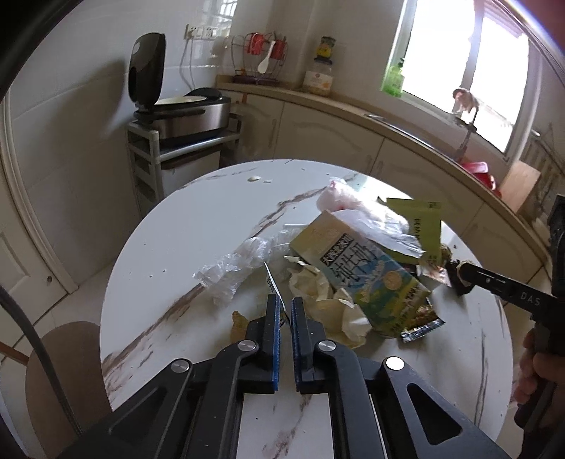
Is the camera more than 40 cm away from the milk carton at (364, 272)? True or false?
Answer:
false
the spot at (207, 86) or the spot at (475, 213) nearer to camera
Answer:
spot at (475, 213)
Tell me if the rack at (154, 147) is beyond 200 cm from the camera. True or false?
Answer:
false
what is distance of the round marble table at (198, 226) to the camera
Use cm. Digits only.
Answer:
31.1
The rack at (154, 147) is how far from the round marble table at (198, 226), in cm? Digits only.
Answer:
70.1
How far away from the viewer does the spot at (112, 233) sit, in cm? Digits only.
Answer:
102.4
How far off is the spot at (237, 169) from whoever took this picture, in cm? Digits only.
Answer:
45.1
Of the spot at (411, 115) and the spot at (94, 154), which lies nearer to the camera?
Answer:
spot at (94, 154)
